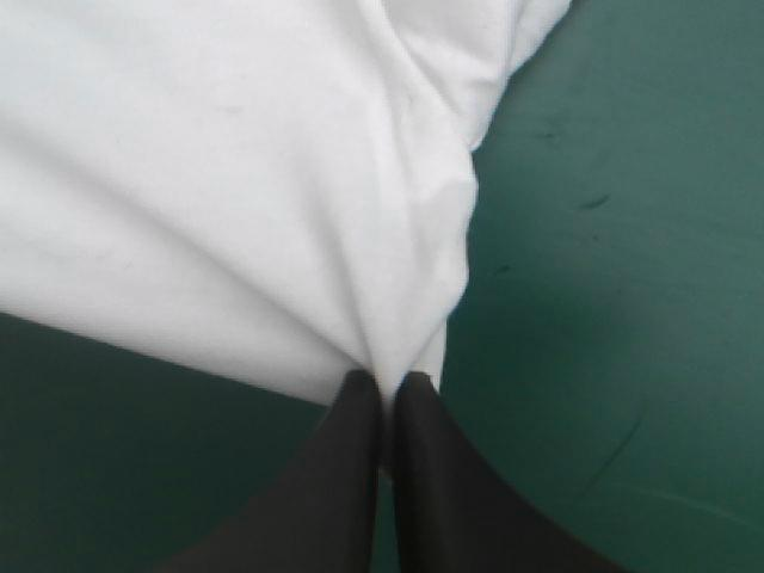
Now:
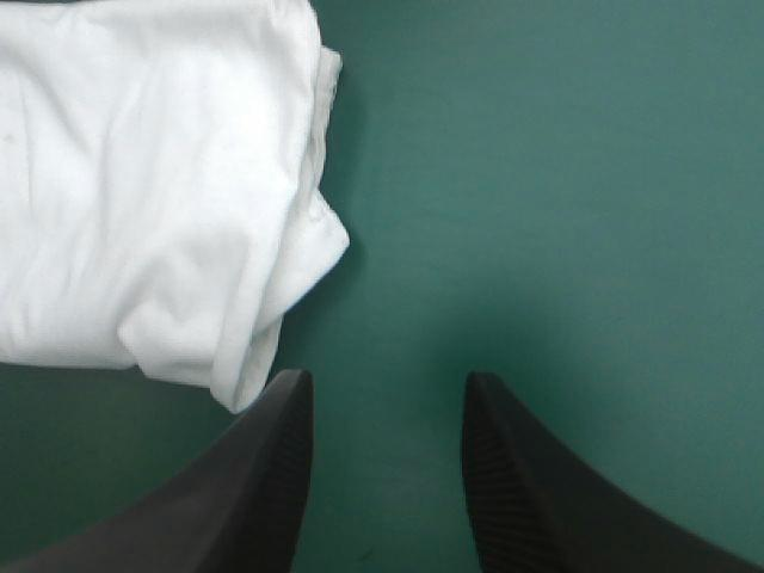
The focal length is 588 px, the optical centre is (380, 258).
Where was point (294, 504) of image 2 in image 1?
on the gripper
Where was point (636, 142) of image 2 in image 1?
out of view
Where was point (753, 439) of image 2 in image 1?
out of view
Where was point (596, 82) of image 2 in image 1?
out of view
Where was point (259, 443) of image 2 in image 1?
on the gripper
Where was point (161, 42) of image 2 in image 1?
out of view
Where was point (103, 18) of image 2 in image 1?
out of view
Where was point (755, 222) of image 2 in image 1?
out of view
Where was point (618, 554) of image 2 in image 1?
on the gripper
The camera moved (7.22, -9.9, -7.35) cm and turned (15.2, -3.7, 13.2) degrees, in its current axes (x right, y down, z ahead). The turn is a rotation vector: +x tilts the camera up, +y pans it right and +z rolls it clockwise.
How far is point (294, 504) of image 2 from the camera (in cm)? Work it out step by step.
Same point in image 1: it moves with the camera, so can't triangulate
Depth by eye ≈ 10.4 cm
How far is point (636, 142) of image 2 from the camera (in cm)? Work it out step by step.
Same point in image 1: out of view, so can't triangulate
Depth by eye ≈ 22.8 cm
